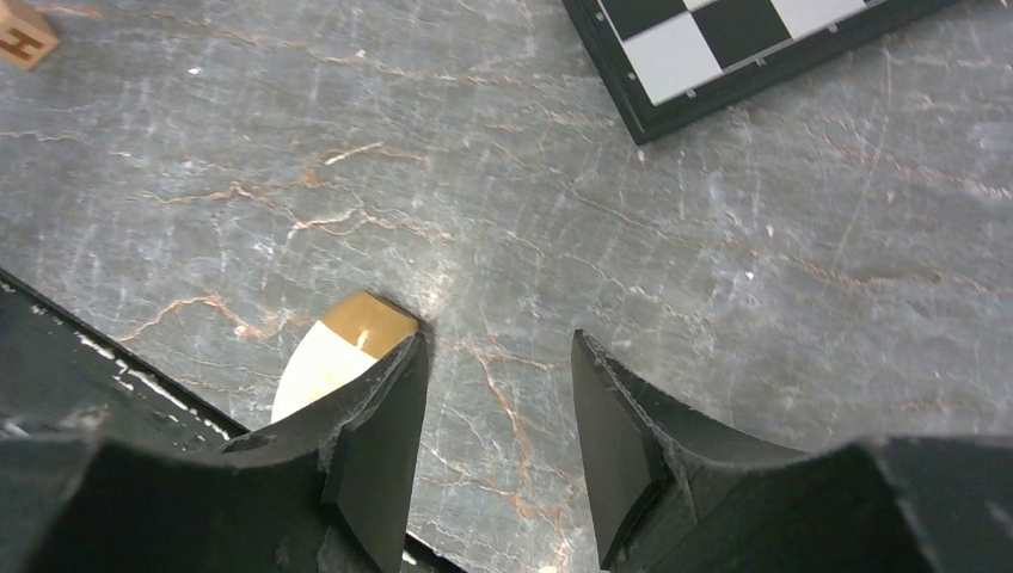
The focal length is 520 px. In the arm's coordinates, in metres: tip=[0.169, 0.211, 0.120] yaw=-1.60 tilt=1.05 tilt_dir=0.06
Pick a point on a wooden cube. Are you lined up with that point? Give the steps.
Wooden cube: at (30, 41)
Spot straight below the gripper: (534, 354)
Gap right in the image ≈ -0.306 m
Gap up in the image ≈ 0.189 m
Image right, in the arm's axes = (cos(yaw), sin(yaw)) = (cos(-1.60), sin(-1.60)) = (-0.029, -1.000)
Image up, in the arm's axes = (-sin(yaw), cos(yaw)) = (1.000, -0.029)
Move = gap right × image right + gap up × image up = -0.306 × (-0.029, -1.000) + 0.189 × (1.000, -0.029) = (0.198, 0.301) m
Goal = tip + move = (0.169, 0.211) + (0.198, 0.301) = (0.367, 0.512) m
Length of the move = √(0.198² + 0.301²) = 0.360 m
Lined up (within 0.02 m)? 0.360 ≥ 0.02, so no
